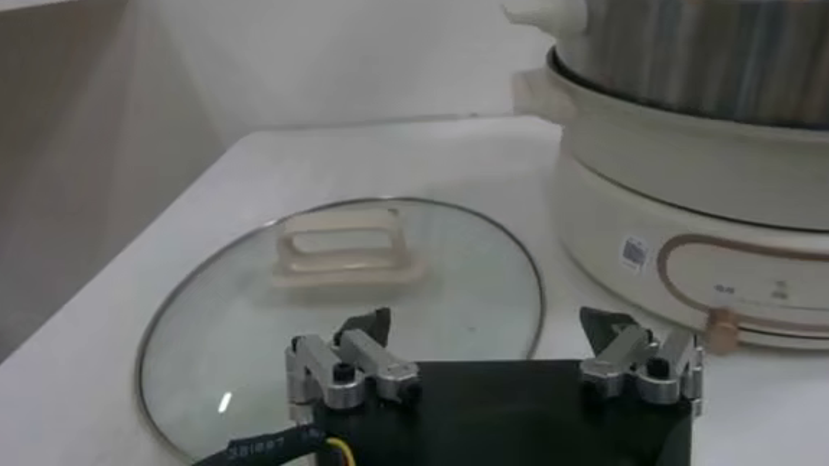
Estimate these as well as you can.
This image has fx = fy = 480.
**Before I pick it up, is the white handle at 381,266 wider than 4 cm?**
Yes.

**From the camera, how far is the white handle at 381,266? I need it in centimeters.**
33.9 cm or so.

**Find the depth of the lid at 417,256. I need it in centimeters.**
Estimated at 34.8 cm.

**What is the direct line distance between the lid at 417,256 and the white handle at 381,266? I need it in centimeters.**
Somewhere around 2.7 cm.

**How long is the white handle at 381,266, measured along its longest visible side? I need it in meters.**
0.090 m end to end.

